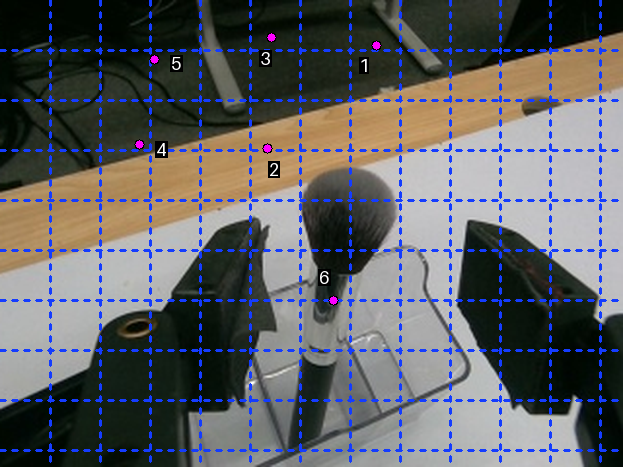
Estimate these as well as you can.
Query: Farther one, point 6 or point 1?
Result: Point 1
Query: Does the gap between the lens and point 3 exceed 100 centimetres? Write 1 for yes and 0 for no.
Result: 1
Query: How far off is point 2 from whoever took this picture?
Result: 40 centimetres
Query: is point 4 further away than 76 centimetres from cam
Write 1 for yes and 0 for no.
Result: 1
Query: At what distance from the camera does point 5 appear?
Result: 155 centimetres
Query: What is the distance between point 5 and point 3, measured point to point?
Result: 44 centimetres
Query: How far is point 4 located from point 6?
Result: 130 centimetres
